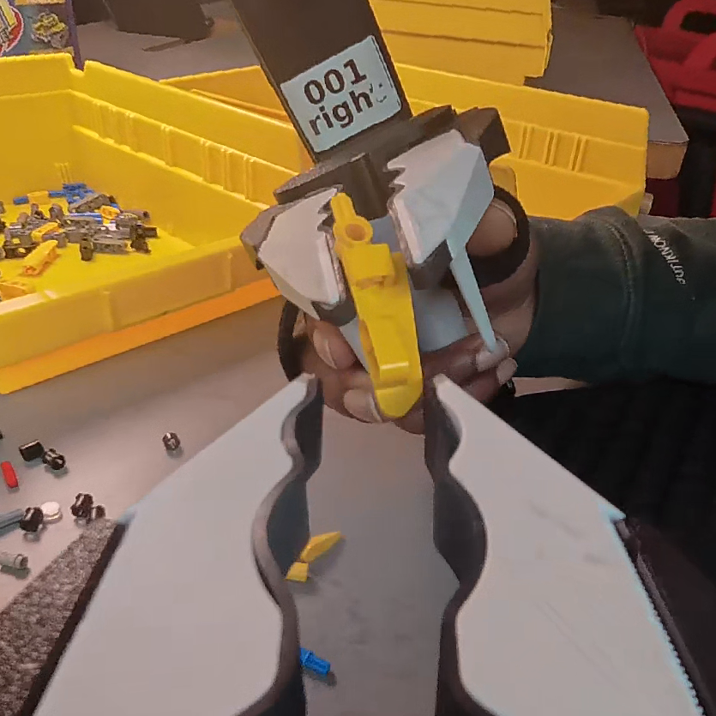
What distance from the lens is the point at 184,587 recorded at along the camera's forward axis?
8.2cm

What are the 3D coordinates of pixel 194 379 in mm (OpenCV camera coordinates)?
(-87, 17, 379)

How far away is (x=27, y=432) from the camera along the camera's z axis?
333 millimetres

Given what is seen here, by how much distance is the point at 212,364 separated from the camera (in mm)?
392

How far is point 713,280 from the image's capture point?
332 millimetres

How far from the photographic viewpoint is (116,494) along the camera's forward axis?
0.974ft

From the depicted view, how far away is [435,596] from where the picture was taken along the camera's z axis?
252 mm

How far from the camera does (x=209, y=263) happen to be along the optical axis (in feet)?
1.301

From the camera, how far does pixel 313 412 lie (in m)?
0.123

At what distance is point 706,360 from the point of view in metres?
0.343

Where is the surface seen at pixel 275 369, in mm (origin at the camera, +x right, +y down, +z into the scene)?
(-45, 12, 392)

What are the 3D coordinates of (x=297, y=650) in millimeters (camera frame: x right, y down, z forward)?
(-7, 34, 75)
